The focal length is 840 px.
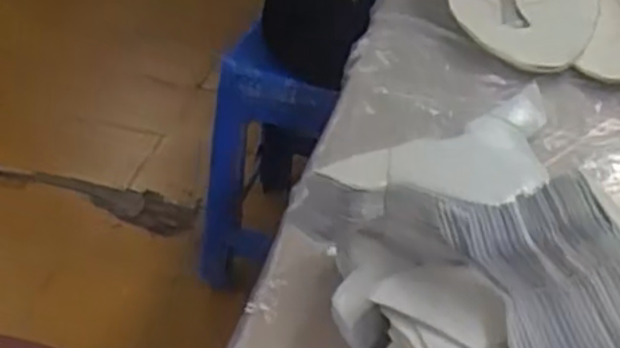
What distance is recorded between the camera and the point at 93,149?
1896 mm

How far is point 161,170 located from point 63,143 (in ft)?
0.954

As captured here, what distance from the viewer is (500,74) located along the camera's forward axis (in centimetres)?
81.4

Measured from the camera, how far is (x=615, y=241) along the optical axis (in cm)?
41.3

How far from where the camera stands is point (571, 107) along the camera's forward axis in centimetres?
76.4

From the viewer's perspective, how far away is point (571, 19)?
85.3 centimetres

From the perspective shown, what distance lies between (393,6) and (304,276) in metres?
0.389

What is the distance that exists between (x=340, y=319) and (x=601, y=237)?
17.6 cm

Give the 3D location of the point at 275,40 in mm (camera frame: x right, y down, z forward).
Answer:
(-52, -205, 1298)

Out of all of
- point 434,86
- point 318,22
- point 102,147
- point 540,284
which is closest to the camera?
point 540,284

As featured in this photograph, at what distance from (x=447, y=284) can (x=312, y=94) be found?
0.769 metres

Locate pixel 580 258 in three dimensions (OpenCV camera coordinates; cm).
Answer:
(13.7, 4.3, 41.8)

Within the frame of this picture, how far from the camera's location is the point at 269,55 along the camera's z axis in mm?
1343

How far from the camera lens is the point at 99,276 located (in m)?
1.675

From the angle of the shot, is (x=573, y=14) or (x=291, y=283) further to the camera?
(x=573, y=14)

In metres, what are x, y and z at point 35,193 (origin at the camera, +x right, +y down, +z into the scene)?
(-0.551, 0.039, 1.733)

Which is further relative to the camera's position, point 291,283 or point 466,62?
point 466,62

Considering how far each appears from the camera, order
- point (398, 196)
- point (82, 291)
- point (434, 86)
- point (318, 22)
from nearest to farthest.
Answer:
point (398, 196) → point (434, 86) → point (318, 22) → point (82, 291)

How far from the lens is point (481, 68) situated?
82.4 centimetres

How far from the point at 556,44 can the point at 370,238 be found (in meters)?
0.383

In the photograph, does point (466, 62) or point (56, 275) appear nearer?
point (466, 62)

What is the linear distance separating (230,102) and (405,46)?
52.8cm

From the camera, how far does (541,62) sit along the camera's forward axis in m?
0.813
